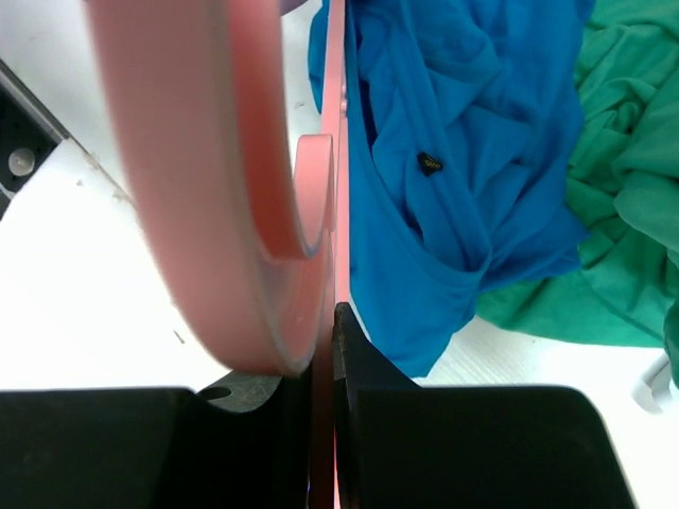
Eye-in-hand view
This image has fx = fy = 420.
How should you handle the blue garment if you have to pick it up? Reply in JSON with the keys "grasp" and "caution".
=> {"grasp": "pinch a raised fold of the fabric and lift slowly", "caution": "it lies against the green fabric, so avoid pinching both together"}
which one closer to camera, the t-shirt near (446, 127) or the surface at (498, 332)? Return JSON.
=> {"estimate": "t-shirt near (446, 127)"}
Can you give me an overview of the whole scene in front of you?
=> My dark gripper is at the bottom of the view, with a pink plastic object that looks like a hanger, its curved hook very close to the camera. Beyond it, a crumpled blue garment with a small dark label lies on a white surface, with rumpled green fabric to its right. Part of a dark object with a metallic edge shows at the left.
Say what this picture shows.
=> It shows a pink hanger-like object at a dark gripper, above a white surface with crumpled blue and green fabric on it.
